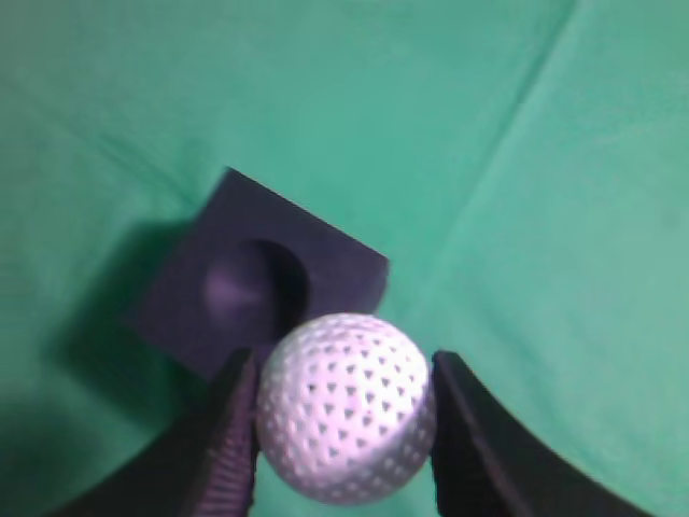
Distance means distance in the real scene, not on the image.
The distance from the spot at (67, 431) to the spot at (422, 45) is 30.8 cm.
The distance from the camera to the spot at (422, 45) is 34.2 cm.
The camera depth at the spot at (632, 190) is 31.0 cm.
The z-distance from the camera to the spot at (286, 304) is 21.7 cm.
